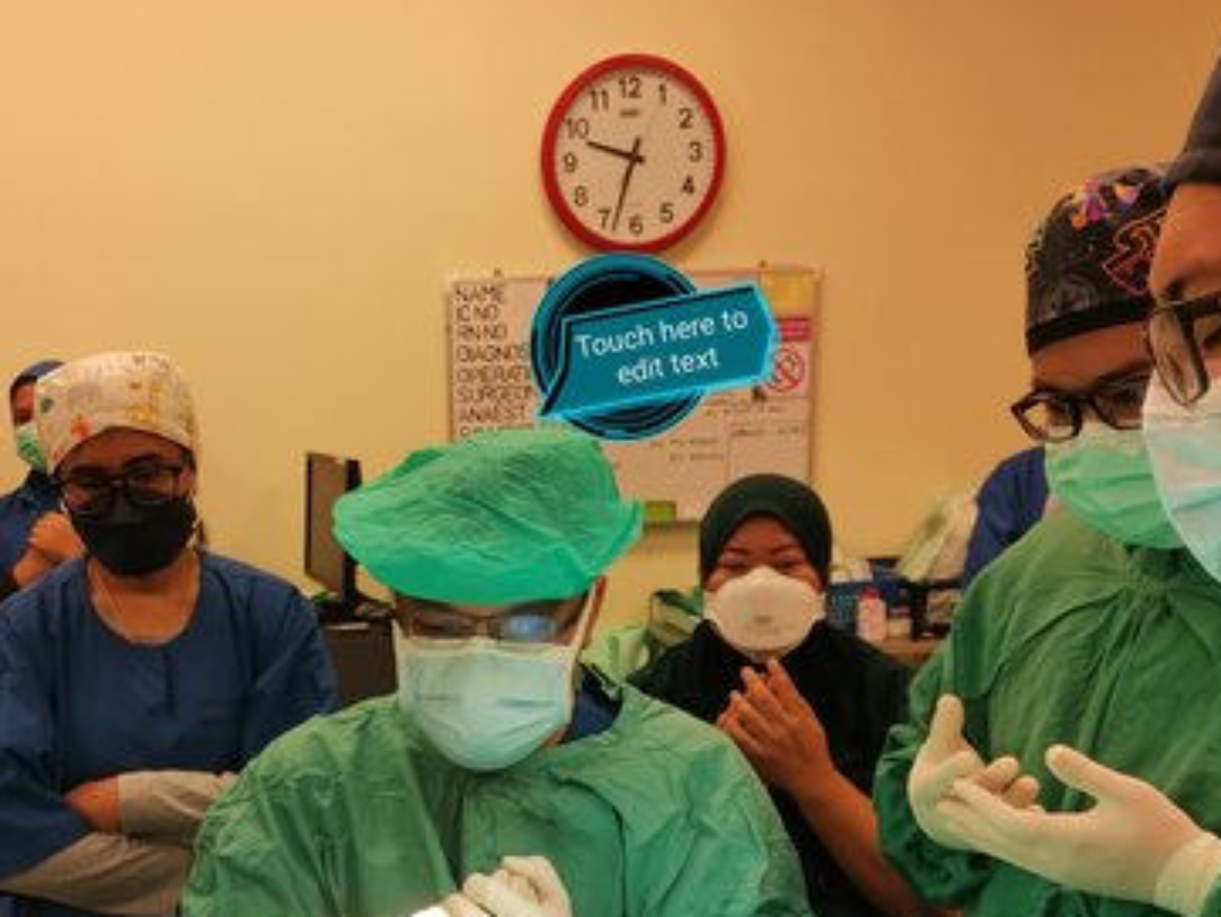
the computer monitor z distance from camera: 2.78 metres
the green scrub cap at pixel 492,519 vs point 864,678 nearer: the green scrub cap at pixel 492,519
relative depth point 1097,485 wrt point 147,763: -0.52 metres
